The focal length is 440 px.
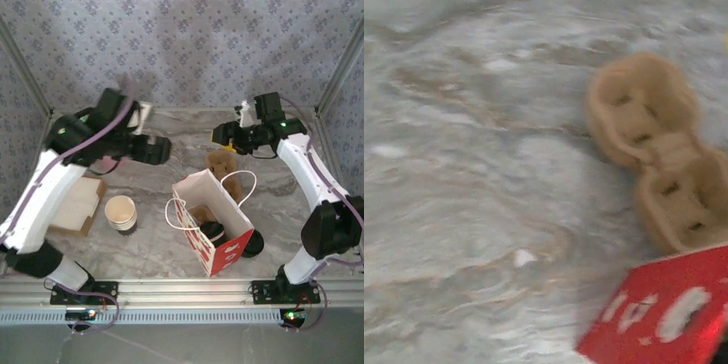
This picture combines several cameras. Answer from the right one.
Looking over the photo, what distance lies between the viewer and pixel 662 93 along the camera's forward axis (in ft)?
1.51

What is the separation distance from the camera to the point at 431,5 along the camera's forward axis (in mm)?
516

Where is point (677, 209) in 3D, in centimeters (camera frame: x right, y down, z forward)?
(13.9, 2.9, 45.3)

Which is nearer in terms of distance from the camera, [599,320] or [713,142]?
[599,320]

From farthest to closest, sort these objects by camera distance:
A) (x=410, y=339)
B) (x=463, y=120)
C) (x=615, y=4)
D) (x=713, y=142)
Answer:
(x=615, y=4), (x=713, y=142), (x=463, y=120), (x=410, y=339)

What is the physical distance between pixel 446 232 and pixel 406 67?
0.19 m

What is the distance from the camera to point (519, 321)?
42.9 centimetres

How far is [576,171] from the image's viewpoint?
1.582 feet

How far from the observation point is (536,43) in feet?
1.71

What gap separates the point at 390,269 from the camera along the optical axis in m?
0.43

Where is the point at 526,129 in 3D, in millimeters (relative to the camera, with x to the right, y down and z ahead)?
(-21, -58, 489)

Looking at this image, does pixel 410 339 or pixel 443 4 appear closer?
pixel 410 339

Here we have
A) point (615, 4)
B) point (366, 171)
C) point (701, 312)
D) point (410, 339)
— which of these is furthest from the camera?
point (615, 4)

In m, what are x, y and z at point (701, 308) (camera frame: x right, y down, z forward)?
(0.085, 0.069, 0.230)

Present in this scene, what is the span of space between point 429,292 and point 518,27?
0.32 metres

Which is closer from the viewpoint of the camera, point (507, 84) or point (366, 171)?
point (366, 171)

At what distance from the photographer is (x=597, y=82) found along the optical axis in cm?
43.3

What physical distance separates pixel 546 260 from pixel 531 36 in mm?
263

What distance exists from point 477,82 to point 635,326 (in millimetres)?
319

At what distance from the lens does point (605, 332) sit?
368 millimetres

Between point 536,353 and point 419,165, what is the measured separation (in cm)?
22.6

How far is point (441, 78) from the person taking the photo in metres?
0.49

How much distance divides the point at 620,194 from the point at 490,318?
192 millimetres
